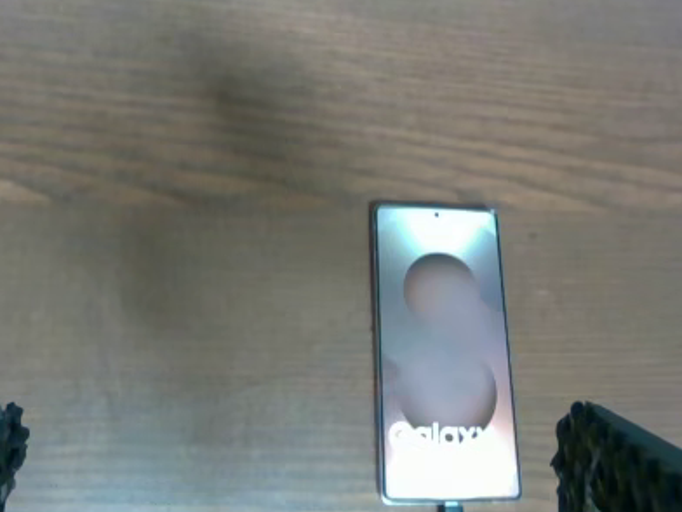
[request] need distance the spot at pixel 275,171 to the spot at pixel 463,216
(in mm) Use a full sentence.
[reply] The Euclidean distance from the spot at pixel 275,171 to the spot at pixel 463,216 measures 115 mm.
[request] Could you work out the distance between the spot at pixel 39,195 and the spot at pixel 545,387, in mm? Use a full sentence.
[reply] The Euclidean distance from the spot at pixel 39,195 to the spot at pixel 545,387 measures 309 mm.
[request] Is the spot at pixel 39,195 farther from the camera than the spot at pixel 416,60, or is it the other way around? Use a full sentence.
[reply] Out of the spot at pixel 39,195 and the spot at pixel 416,60, the one further from the camera is the spot at pixel 416,60.
[request] How far apart are the spot at pixel 489,9 and the spot at pixel 416,60 in real space, point to point, in mm? Use a full sentence.
[reply] The 3D distance between the spot at pixel 489,9 and the spot at pixel 416,60 comes to 75 mm.
[request] How far does the spot at pixel 275,171 lie from the point of view of this shot, in mm? Use a full sentence.
[reply] From the viewpoint of this photo, the spot at pixel 275,171 is 335 mm away.
[request] What distance is the spot at pixel 489,9 from the camera at, in mm? Use a full sentence.
[reply] The range from the camera to the spot at pixel 489,9 is 404 mm.
